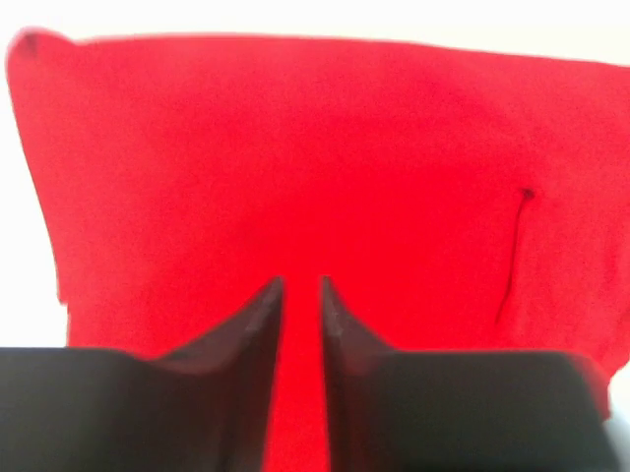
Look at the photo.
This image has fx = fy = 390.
1. Give the depth of the red t-shirt located at (295, 147) relative to the camera.
9.7 inches
2. Of the two, the spot at (416, 265) and the spot at (348, 418), which one is farther back?
The spot at (416, 265)
3. What depth does the camera see the spot at (613, 246) at?
15.6 inches
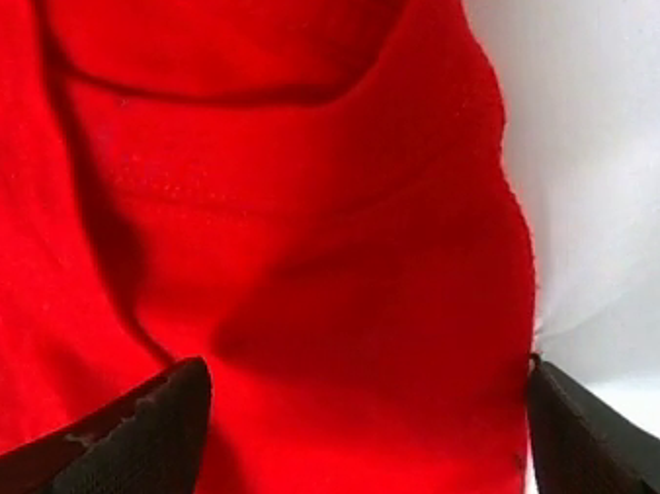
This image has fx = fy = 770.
4. Give the depth of the spot at (387, 147) relative to the camera.
5.0 inches
5. Of the two, the spot at (256, 264) and the spot at (508, 4), which one is farther back?
The spot at (256, 264)
6. What depth does the camera see the spot at (446, 438) at?
5.8 inches
